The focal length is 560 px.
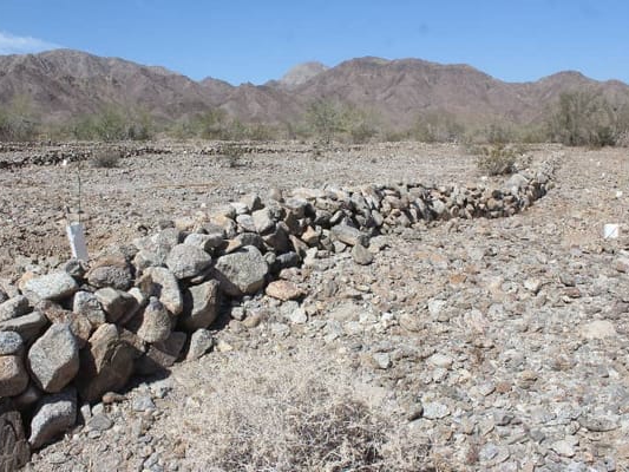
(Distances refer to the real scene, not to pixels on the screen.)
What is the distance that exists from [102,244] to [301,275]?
2167 mm

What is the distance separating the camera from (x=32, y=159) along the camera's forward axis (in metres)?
13.2

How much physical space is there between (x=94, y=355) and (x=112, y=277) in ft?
1.97

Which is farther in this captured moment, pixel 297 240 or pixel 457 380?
pixel 297 240

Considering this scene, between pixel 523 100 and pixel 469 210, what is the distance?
77527mm

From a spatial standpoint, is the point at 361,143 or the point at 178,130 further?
the point at 178,130

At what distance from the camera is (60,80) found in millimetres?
66901

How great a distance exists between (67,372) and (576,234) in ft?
18.0

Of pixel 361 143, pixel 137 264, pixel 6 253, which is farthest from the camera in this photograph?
pixel 361 143

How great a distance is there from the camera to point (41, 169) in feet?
40.2

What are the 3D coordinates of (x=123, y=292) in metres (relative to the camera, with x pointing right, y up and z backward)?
(-1.21, -0.35, -3.53)

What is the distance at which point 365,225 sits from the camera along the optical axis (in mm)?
5871

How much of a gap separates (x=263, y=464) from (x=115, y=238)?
3.88m

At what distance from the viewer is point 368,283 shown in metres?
4.71

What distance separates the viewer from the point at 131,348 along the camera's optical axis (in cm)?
338

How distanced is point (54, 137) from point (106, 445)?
77.9 feet

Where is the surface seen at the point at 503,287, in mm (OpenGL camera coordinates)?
(1533, -417, -4554)

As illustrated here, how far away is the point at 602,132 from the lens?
727 inches

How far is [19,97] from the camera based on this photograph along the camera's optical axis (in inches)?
1096

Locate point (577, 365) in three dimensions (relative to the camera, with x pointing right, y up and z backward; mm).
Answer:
(1610, -791, -3436)

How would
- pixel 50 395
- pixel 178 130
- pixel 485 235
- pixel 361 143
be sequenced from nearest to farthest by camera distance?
1. pixel 50 395
2. pixel 485 235
3. pixel 361 143
4. pixel 178 130

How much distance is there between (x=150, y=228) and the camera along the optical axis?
238 inches

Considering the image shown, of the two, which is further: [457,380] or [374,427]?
[457,380]
